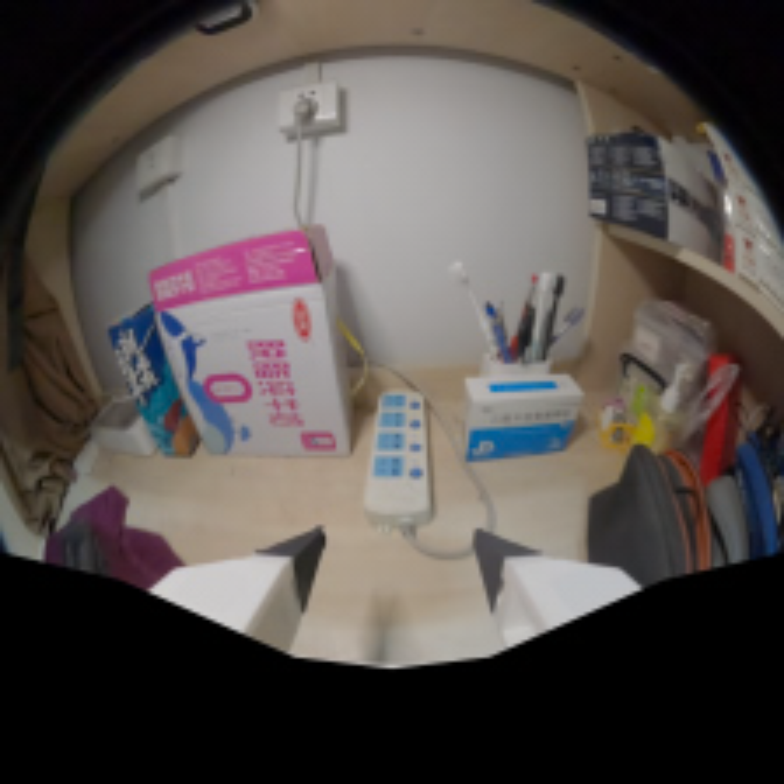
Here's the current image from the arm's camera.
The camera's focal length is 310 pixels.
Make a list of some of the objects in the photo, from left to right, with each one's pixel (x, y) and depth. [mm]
blue snack package: [134, 341]; 284 mm
pink and white box: [253, 344]; 303 mm
white power strip: [400, 467]; 332 mm
toothbrush: [456, 271]; 290 mm
pen holder: [491, 369]; 370 mm
blue and white box: [526, 414]; 334 mm
pen: [526, 320]; 332 mm

